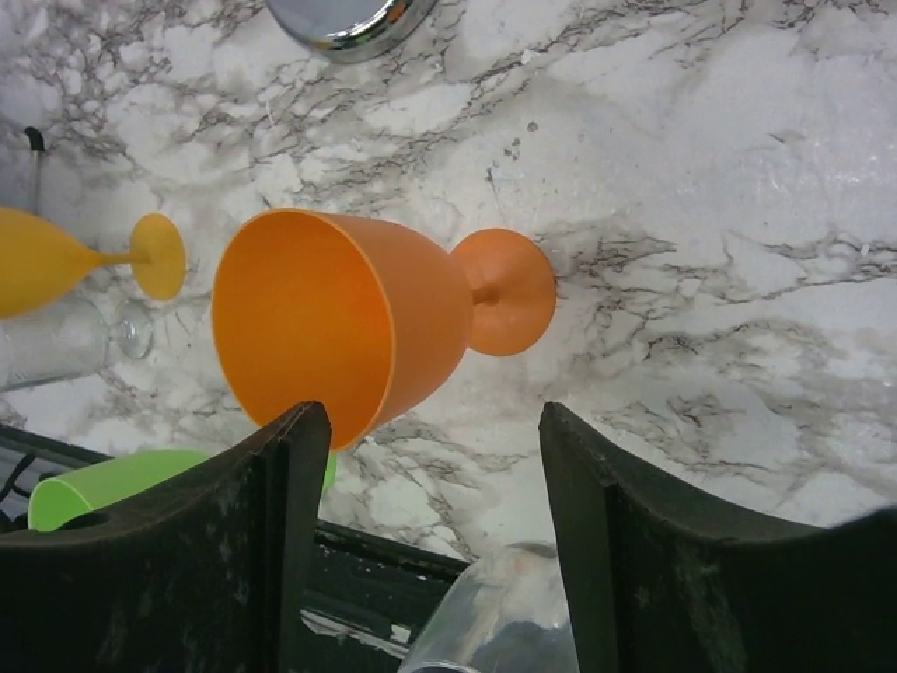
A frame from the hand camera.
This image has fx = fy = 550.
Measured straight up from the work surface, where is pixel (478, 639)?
It's 16.5 centimetres up.
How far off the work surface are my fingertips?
I'd estimate 17.7 centimetres.
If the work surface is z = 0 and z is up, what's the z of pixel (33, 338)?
Its height is 9.3 centimetres.
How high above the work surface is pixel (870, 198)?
Its height is 0.0 centimetres.
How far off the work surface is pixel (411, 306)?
Its height is 15.3 centimetres.
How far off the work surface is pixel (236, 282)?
Its height is 16.0 centimetres.
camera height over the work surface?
The camera is at 30.1 centimetres.
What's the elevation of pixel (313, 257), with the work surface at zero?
Its height is 13.6 centimetres.
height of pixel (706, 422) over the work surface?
Its height is 0.0 centimetres.
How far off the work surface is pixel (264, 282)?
It's 15.1 centimetres up.
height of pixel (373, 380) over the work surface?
It's 11.7 centimetres up.
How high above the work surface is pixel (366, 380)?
Its height is 11.9 centimetres.
